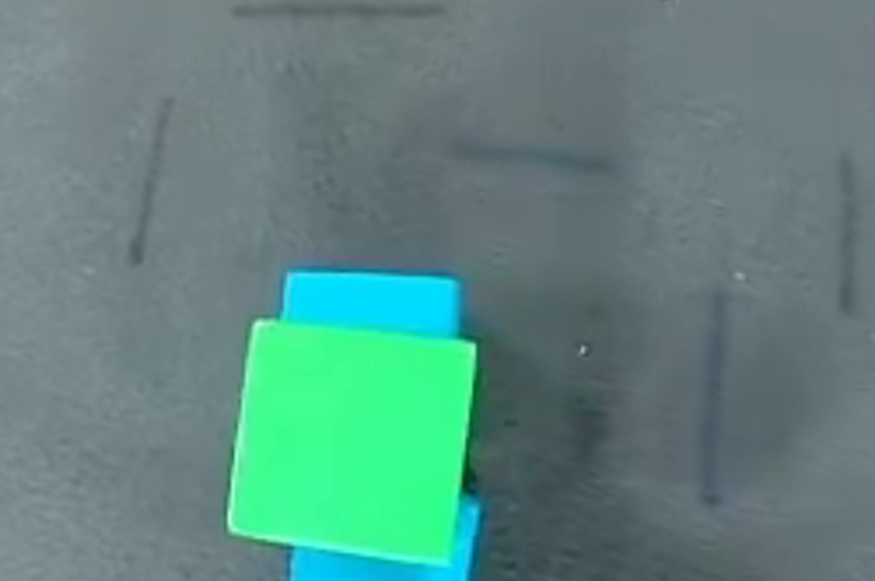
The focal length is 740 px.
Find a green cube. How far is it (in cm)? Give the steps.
Location: (351, 414)
Opposite edges: (238, 426), (463, 455)
Apparent size = √((463 - 238)² + (455 - 426)²) = 227 px
Actual size ≈ 2.9 cm
Depth = focal length · actual size / apparent size = 740 · 2.9 / 227 = 9.5 cm
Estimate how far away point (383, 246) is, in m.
0.15
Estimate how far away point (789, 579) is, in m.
0.14
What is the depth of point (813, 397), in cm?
14.3
